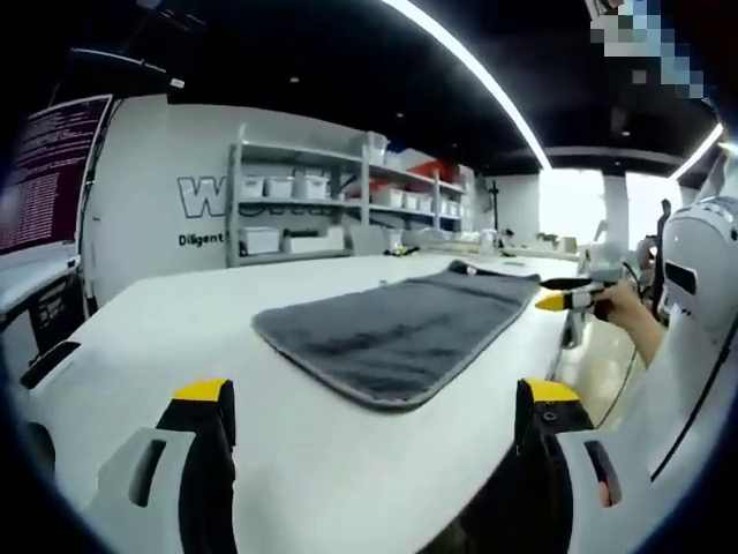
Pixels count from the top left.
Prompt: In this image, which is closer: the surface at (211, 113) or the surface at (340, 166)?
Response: The surface at (211, 113).

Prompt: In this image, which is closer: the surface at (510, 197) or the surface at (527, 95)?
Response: The surface at (527, 95).

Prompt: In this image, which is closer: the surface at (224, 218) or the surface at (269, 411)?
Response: The surface at (269, 411).

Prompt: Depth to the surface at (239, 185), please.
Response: 2.01 m.

